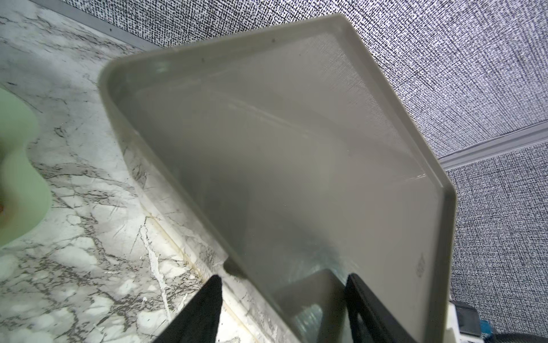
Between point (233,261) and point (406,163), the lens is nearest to point (233,261).
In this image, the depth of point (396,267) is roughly 12.8 cm.
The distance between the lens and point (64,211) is 19.4 cm.
